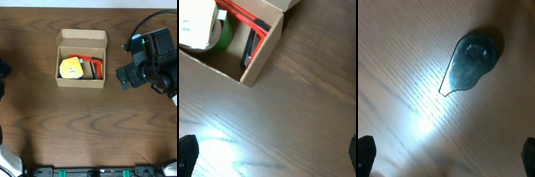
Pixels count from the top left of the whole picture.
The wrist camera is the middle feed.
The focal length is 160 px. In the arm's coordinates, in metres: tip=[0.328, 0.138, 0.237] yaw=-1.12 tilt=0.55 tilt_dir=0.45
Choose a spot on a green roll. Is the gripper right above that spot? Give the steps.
Green roll: pixel (226, 33)
Going straight down, the gripper lands at: (273, 118)
Error right in the picture: about -0.092 m
Error up in the picture: about 0.166 m
Picture right, in the arm's axes = (cos(yaw), sin(yaw)) = (cos(-1.12), sin(-1.12)) = (0.436, -0.900)
Picture up, in the arm's axes = (-sin(yaw), cos(yaw)) = (0.900, 0.436)
Move = error right * picture right + error up * picture up = -0.092 * (0.436, -0.900) + 0.166 * (0.900, 0.436) = (0.109, 0.155) m
Goal = tip + move = (0.328, 0.138) + (0.109, 0.155) = (0.437, 0.293) m
Length of the move = sqrt(0.109^2 + 0.155^2) = 0.189 m
Lined up (within 0.02 m)? 0.189 >= 0.02, so no
